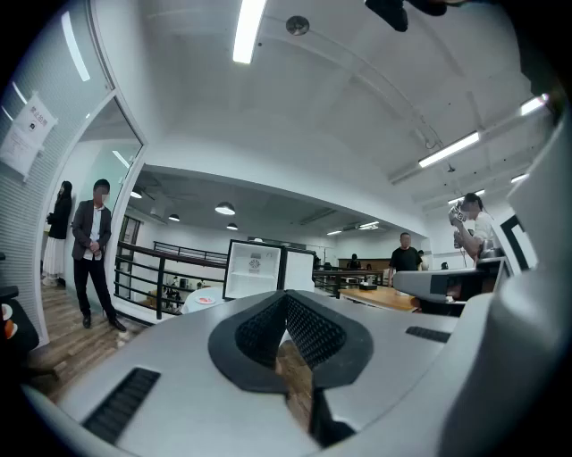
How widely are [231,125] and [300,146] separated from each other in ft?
4.18

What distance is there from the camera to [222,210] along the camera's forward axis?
3158 mm

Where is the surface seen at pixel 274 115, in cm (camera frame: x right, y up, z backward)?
(-17.8, 214.6, -221.7)

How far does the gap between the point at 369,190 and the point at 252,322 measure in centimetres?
331.8

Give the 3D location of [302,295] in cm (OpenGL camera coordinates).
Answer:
(1.4, -5.2, -9.2)

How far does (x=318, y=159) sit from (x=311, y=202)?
0.88 m

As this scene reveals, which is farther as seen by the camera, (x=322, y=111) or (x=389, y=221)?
(x=389, y=221)

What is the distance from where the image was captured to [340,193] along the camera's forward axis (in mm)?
2297

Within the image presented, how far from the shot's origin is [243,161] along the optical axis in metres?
1.84

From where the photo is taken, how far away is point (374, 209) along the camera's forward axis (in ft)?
8.38

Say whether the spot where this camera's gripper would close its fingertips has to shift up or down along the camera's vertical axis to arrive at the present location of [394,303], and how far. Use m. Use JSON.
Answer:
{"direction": "down", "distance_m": 0.738}

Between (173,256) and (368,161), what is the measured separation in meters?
4.23

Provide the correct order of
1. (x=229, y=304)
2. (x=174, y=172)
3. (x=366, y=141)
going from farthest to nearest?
(x=366, y=141) → (x=174, y=172) → (x=229, y=304)

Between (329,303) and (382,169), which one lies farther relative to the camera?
(382,169)

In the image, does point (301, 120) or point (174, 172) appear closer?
point (174, 172)

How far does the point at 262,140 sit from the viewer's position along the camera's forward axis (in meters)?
2.02

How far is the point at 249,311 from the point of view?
2.83 inches

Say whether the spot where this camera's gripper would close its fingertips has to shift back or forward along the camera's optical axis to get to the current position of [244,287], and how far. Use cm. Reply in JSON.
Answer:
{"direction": "forward", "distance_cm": 85.3}

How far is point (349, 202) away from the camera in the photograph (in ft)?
7.64

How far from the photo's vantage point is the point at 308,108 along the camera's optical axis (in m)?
2.02

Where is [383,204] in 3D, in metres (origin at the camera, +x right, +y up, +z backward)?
(2.348, 0.476, -2.744)

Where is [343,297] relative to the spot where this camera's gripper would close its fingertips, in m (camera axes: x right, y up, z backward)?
(0.775, -0.904, -1.458)

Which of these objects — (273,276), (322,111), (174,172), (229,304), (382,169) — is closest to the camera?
(229,304)

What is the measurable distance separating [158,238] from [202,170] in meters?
5.01

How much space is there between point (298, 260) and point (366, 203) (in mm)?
2278

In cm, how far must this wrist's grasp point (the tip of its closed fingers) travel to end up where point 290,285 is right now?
92.7

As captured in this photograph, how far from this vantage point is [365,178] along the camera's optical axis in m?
2.69
